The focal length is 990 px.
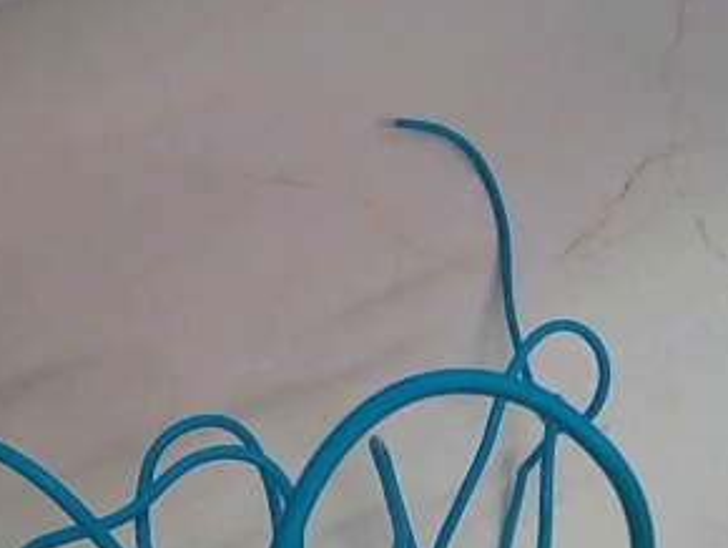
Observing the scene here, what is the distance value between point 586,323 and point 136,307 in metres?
0.093

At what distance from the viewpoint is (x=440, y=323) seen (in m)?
0.197

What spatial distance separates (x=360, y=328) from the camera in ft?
0.624

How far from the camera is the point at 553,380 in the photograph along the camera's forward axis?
20.3 centimetres

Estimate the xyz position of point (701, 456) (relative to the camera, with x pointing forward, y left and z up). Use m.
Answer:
(0.211, -0.068, -0.037)

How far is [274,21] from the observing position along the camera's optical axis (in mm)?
206

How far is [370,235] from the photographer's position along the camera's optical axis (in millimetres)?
198

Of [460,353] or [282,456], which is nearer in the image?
[282,456]

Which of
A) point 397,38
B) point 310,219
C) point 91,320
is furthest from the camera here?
point 397,38

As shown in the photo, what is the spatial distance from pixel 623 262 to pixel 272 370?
0.084m

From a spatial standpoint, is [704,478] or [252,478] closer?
[252,478]

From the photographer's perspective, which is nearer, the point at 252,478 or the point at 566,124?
the point at 252,478

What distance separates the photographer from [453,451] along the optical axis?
0.189m

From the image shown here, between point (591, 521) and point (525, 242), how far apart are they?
5.7 centimetres

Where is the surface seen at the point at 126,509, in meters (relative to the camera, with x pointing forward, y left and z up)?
(0.161, 0.040, -0.040)

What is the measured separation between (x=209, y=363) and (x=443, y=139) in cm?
7.2

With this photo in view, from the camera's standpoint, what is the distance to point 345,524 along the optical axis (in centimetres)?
17.6

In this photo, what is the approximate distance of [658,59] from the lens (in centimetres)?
24.3

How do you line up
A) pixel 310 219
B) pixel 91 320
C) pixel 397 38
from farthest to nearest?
pixel 397 38 → pixel 310 219 → pixel 91 320

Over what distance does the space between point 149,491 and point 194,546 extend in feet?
0.040

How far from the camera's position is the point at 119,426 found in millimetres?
166

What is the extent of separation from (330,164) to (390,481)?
6.3 cm

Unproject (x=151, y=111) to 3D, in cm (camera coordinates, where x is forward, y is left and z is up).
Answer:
(18.8, 4.1, 3.1)
